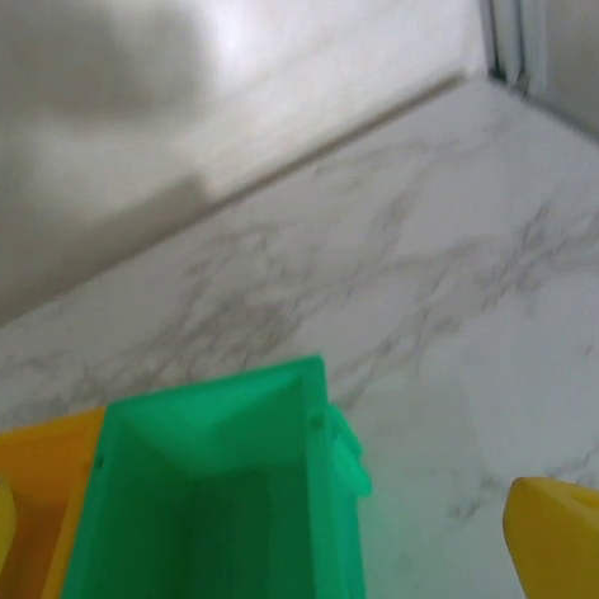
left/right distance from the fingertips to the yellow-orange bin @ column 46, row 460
left by 12.5 cm
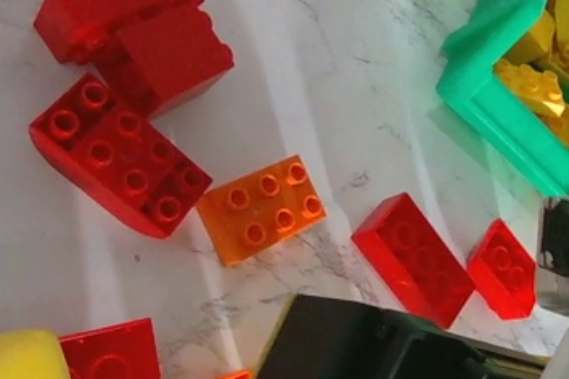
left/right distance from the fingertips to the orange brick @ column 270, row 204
left by 4.5 cm
